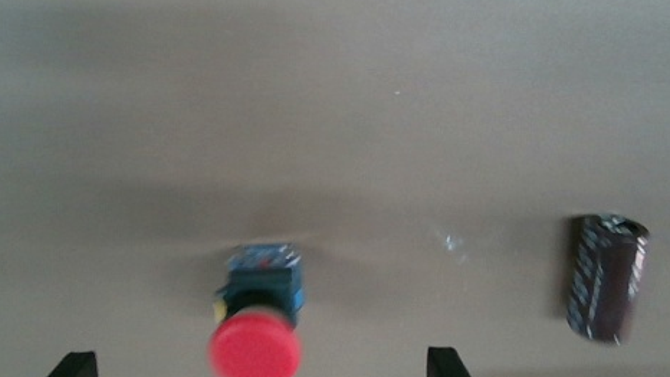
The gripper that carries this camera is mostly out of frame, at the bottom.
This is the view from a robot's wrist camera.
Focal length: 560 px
Input: Sideways move to line up with the red cap located at (256, 350), please. Answer in mm. Answer in JSON. Count left as positive.
Output: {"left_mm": 8}
Input: Is the red cap located at (256, 350) still farther away than 30 millimeters along the line the tool tip is pointing? Answer in JSON.
Output: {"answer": true}
